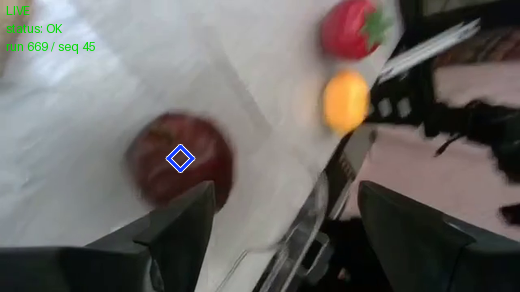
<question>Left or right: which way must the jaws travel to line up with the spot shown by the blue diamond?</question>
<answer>left</answer>
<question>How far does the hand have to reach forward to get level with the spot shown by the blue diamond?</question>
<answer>1.7 inches</answer>
